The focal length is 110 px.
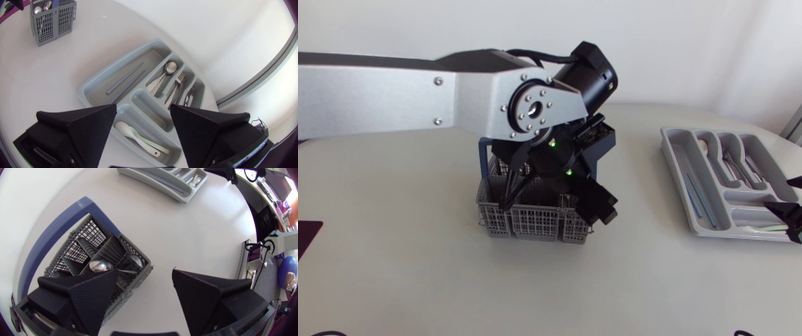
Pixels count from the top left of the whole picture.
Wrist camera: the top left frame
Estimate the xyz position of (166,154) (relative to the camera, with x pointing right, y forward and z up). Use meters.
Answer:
(0.055, 0.213, -0.191)

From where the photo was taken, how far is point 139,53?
0.34 m

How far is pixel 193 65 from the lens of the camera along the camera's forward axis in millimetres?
573

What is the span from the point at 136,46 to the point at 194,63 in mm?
389

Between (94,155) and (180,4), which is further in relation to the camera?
(180,4)

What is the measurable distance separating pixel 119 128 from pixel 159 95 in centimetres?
13.7

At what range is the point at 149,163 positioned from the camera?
0.625ft

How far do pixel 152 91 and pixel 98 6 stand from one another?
1.900 feet

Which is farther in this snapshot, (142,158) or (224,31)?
(224,31)

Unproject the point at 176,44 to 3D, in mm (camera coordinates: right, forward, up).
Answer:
(195, 613, 211)

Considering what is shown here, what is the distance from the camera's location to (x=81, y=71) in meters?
0.24

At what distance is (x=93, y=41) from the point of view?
317mm

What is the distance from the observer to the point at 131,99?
253 millimetres

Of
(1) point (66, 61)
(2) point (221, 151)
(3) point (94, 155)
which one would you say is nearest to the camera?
(2) point (221, 151)

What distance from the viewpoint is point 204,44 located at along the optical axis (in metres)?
0.56

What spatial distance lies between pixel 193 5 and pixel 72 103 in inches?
27.56

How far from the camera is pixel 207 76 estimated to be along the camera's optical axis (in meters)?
0.67
